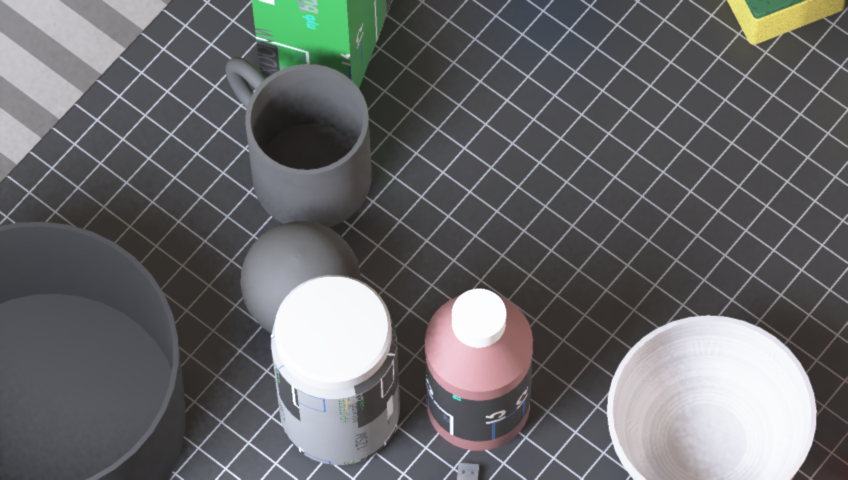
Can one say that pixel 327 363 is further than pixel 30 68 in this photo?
No

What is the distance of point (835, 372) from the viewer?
2.17 m

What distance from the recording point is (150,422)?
2161 mm

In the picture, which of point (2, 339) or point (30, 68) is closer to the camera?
point (2, 339)

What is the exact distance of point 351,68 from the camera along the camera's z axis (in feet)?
7.25

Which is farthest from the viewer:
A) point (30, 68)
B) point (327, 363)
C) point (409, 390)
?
point (30, 68)

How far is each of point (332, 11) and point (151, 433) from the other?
27.6 centimetres

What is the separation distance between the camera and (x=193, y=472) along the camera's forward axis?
2152 mm

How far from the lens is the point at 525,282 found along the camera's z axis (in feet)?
7.22

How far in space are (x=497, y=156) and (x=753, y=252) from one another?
16.7 cm

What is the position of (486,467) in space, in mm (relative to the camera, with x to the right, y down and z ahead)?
(37, 133, 2151)

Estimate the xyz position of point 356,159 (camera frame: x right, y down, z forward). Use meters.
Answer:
(-0.040, -0.047, 2.160)

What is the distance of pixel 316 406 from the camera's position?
6.780 feet

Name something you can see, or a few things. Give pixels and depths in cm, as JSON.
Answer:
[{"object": "mug", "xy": [305, 141], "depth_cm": 223.6}, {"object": "jar", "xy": [336, 370], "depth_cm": 203.8}]

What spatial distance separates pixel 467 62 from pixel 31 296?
0.31 meters

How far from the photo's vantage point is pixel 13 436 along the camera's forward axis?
2.16 m

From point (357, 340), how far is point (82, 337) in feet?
0.71

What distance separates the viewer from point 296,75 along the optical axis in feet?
7.15
